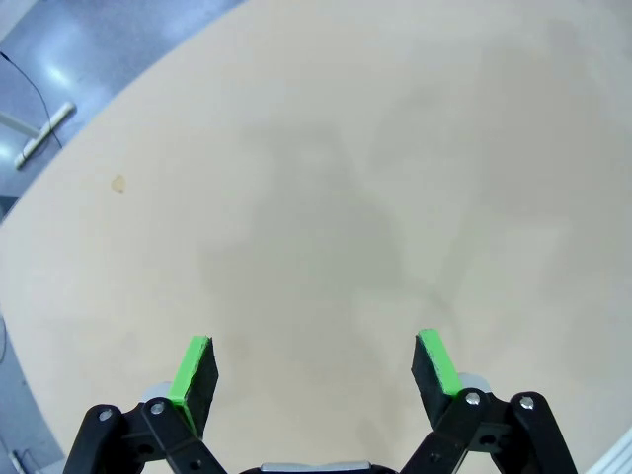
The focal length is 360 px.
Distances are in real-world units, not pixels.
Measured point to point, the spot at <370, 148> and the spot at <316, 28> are 0.14m apart.
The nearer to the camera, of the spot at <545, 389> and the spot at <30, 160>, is the spot at <545, 389>.
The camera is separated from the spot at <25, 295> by 0.32m.
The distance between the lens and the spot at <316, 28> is 0.31m.
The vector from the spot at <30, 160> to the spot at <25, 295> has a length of 1.72m.
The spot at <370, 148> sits 0.28m from the camera.
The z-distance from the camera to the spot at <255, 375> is 0.28m.
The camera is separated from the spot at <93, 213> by 0.32m.
